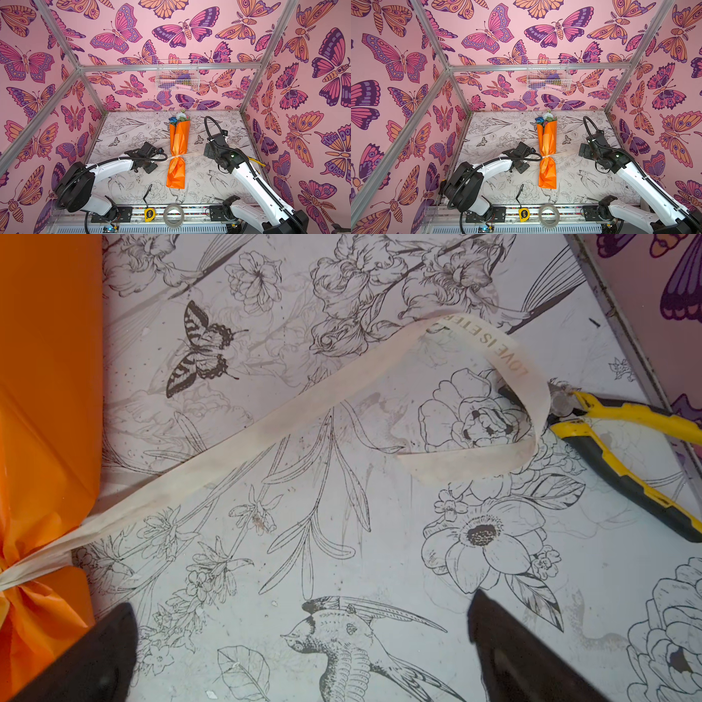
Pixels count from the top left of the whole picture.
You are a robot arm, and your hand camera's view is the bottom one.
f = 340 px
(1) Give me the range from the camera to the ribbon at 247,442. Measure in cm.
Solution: 29.8
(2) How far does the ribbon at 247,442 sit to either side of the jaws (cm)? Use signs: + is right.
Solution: -4.6
